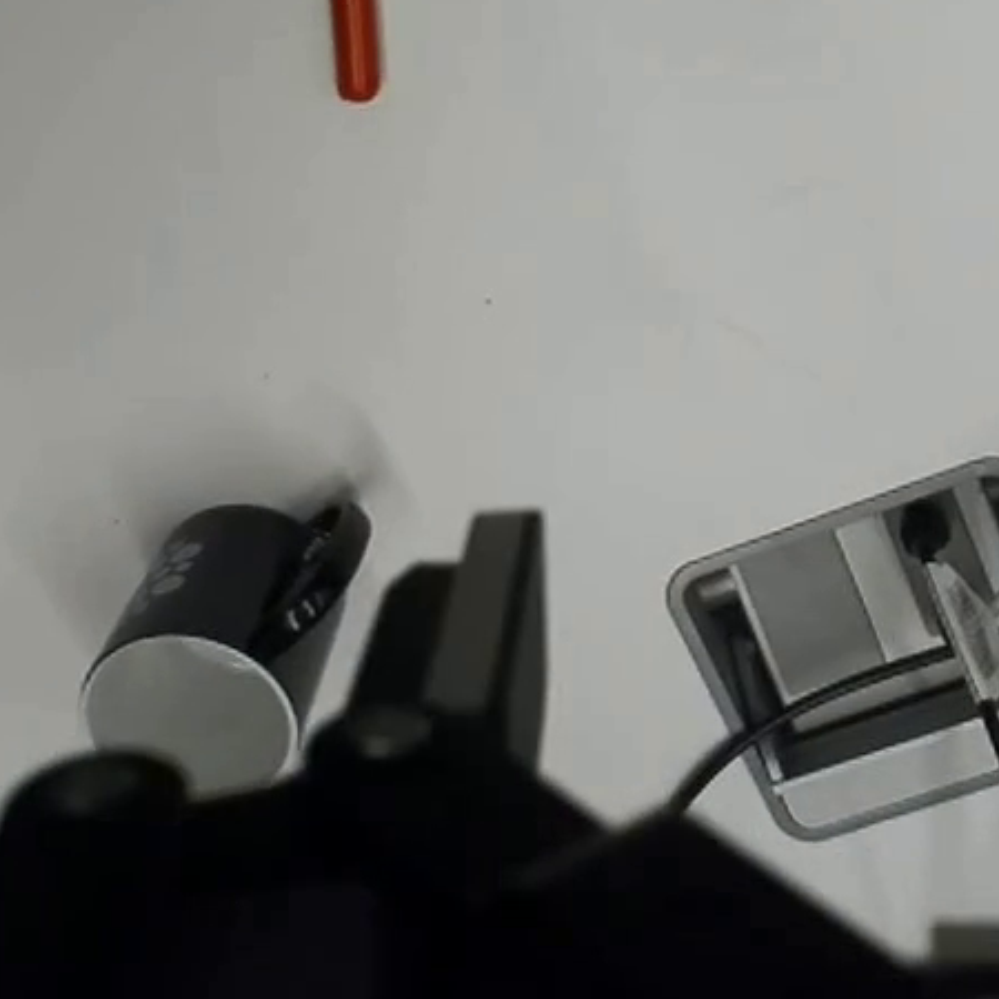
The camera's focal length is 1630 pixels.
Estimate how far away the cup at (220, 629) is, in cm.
62.9
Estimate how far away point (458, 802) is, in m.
0.108
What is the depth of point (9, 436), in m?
0.676
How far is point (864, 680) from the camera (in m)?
0.714
